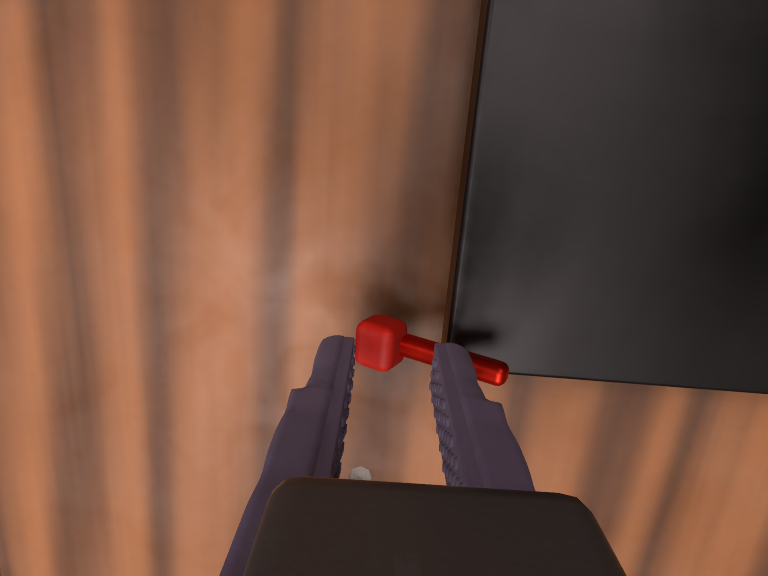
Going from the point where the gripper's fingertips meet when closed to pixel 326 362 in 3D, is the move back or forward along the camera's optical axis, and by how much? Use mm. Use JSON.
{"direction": "back", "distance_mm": 23}

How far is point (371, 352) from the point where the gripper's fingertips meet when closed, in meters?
0.013

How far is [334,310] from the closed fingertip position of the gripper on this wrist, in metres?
0.044

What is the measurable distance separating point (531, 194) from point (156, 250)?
0.473 feet

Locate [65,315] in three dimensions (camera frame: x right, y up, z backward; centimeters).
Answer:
(-13.2, -1.1, -20.3)

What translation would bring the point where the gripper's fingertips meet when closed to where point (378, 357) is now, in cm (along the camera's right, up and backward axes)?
(-0.5, 0.0, -0.9)

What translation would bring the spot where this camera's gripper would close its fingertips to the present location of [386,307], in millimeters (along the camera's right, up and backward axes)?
(-2, 17, -33)

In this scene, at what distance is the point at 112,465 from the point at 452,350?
172 millimetres

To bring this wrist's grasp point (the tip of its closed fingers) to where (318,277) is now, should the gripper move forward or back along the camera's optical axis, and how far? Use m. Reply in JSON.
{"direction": "forward", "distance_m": 0.030}

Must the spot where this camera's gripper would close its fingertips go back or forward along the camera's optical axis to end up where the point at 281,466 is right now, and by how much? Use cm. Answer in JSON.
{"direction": "back", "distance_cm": 6.9}

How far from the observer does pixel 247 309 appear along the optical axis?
201mm

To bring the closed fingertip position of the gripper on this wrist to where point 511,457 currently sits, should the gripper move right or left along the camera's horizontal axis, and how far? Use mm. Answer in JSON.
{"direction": "right", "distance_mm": 24}

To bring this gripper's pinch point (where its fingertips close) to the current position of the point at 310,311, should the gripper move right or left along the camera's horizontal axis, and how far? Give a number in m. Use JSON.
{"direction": "left", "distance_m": 0.033}

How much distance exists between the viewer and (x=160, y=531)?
234 millimetres

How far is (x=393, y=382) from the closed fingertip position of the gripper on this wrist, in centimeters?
4.5

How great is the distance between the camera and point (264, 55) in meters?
0.173

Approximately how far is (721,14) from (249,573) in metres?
0.192

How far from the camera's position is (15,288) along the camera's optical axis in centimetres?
20.0

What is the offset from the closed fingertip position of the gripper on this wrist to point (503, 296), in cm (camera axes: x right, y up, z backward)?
(4.0, 2.2, -1.2)

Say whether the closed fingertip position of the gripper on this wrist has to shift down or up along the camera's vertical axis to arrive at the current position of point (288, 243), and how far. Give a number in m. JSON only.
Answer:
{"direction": "up", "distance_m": 0.043}
